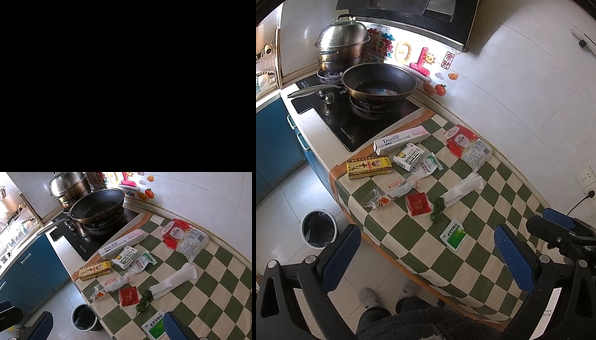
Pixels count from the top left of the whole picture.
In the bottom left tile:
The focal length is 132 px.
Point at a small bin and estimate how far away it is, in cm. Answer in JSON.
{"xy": [85, 318], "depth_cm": 115.3}
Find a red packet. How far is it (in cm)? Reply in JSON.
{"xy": [128, 296], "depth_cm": 45.8}
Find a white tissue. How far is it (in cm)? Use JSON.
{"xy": [172, 283], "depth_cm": 41.0}
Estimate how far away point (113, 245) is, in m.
0.57
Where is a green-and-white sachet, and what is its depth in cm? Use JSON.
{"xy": [154, 325], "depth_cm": 37.8}
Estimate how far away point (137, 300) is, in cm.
44.1
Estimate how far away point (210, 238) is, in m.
0.43
